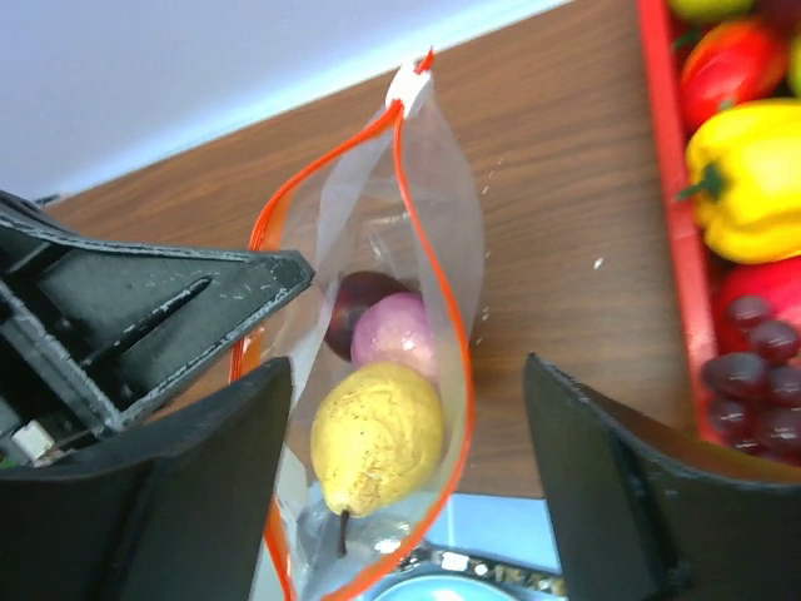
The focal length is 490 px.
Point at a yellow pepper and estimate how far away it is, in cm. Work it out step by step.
Position in the image: (744, 153)
Endpoints: (740, 105), (740, 262)
Apparent span = 262 - 105 = 157 px
Real span ≈ 8.0 cm
Depth = focal length · real span / apparent span = 490 · 8.0 / 157 = 25.0 cm
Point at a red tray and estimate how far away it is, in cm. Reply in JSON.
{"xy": [693, 269], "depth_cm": 26.8}
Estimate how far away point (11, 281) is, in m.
0.15
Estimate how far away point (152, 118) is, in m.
0.55
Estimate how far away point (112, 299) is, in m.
0.17
